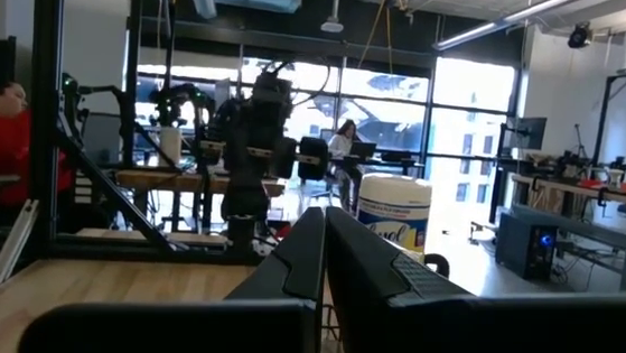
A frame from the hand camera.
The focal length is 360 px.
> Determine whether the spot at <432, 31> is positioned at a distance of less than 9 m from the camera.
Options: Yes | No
Yes
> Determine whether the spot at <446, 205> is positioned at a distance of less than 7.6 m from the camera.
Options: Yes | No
Yes
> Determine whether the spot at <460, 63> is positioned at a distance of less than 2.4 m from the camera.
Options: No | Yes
No
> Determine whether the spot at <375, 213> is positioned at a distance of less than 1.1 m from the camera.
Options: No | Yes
Yes
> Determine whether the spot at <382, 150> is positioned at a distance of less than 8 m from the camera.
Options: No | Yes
Yes
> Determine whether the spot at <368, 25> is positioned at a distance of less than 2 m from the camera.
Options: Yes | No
No
